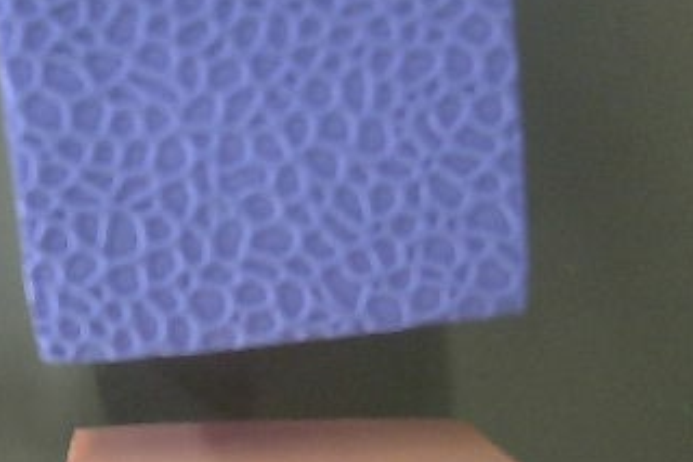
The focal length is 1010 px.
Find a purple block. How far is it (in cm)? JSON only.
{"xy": [256, 44], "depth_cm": 11.4}
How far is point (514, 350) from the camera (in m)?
0.186
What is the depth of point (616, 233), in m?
0.183
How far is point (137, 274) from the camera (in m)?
0.118
